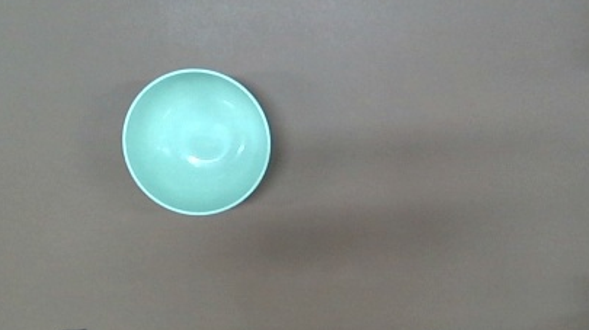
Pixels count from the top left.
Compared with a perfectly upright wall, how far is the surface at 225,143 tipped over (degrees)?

85

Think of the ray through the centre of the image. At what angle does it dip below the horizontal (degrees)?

78

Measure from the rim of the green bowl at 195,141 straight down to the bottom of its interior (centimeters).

4.1

